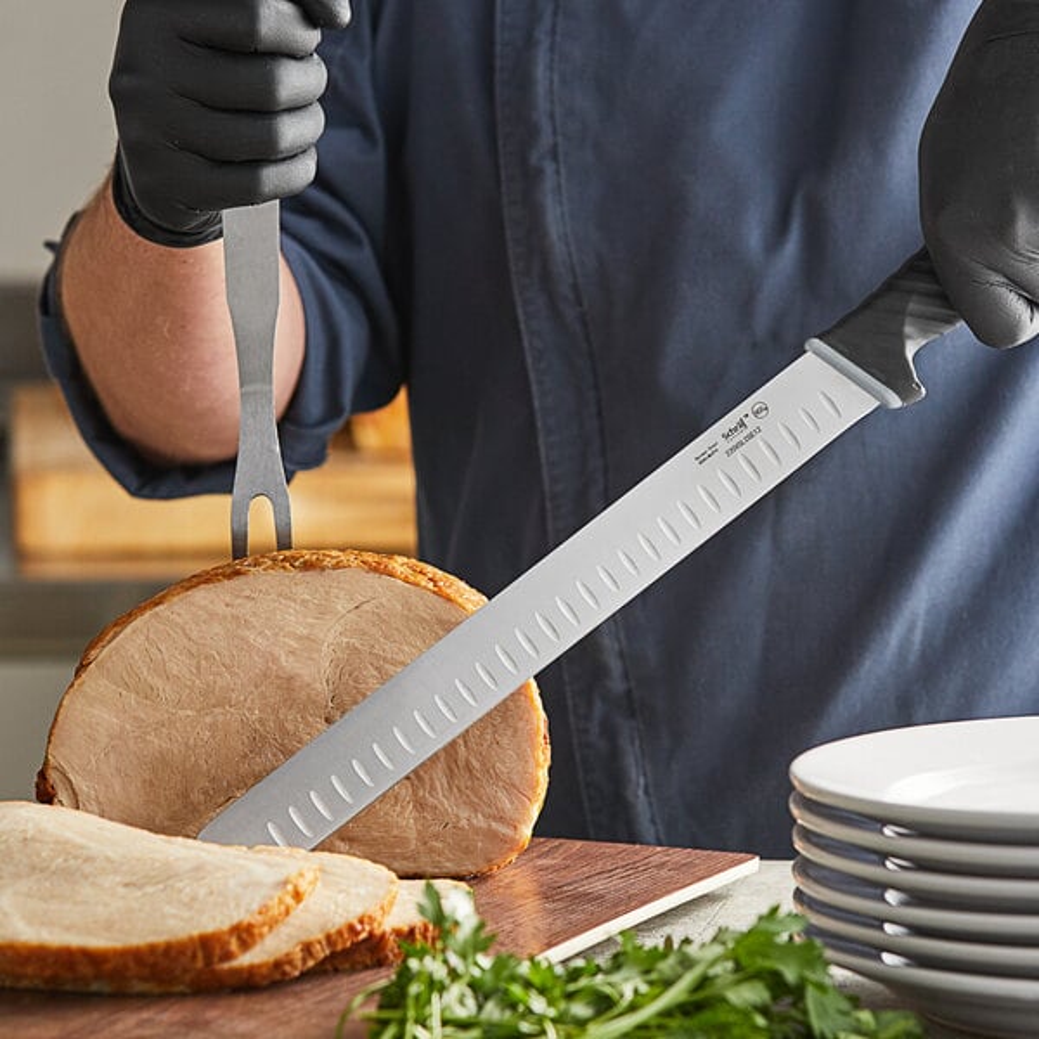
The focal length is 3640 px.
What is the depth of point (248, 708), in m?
1.43
